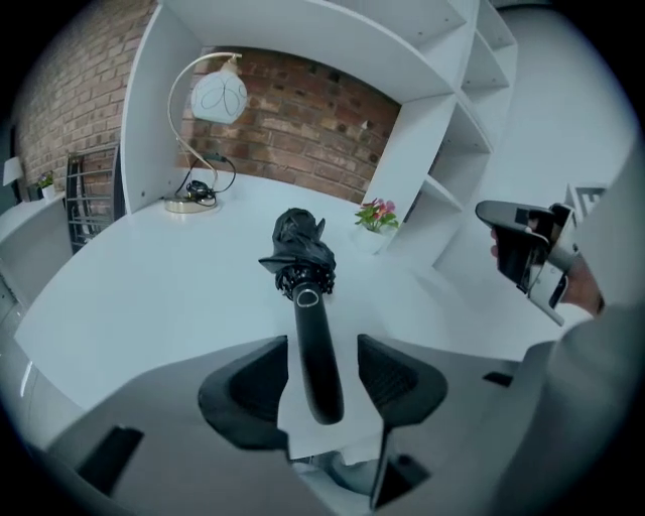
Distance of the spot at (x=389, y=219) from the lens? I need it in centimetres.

37.7 cm

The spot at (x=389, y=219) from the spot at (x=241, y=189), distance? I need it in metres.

0.473 m

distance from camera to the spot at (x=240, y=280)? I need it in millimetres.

195 mm

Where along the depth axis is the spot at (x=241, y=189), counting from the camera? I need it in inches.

17.7 in

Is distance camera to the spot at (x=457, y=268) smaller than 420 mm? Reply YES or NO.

NO

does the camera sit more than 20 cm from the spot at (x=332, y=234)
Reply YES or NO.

YES

